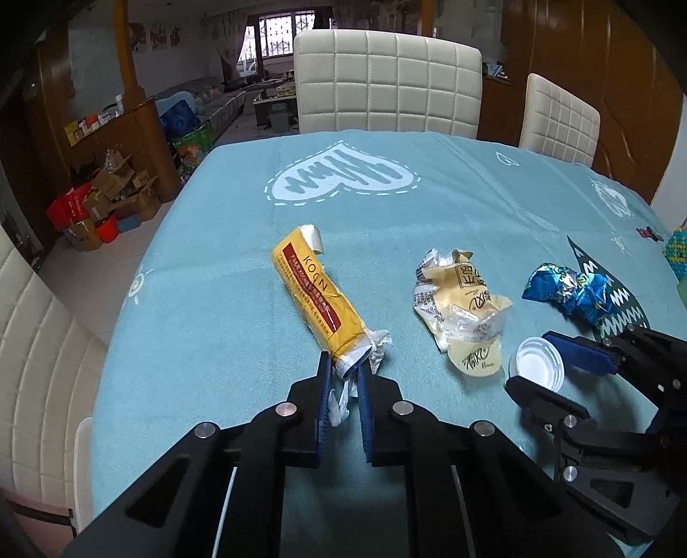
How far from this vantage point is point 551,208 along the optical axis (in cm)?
25.4

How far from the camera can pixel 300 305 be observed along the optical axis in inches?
5.49

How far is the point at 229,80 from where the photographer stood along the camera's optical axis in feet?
11.673

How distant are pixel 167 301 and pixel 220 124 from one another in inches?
130.78

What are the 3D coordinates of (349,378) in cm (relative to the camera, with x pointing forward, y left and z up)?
(11.8, -0.3, -4.0)

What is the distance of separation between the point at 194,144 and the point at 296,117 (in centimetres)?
124.3

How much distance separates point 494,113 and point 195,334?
31.88 inches

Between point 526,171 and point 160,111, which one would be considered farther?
point 160,111

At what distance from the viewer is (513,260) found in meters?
0.192

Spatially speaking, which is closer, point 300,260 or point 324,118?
point 300,260

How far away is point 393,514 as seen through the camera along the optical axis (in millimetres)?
91

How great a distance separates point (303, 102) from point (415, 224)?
38.2 centimetres

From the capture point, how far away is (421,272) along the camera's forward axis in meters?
0.154

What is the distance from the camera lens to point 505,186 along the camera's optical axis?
27.4cm

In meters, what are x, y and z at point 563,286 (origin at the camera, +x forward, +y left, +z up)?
(0.147, -0.164, 0.004)

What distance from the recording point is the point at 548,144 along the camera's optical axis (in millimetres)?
502

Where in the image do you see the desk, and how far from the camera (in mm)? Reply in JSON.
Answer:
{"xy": [450, 206], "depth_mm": 236}

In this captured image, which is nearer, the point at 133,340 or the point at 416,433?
the point at 416,433

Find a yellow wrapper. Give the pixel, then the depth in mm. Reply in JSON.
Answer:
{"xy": [316, 296], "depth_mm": 133}
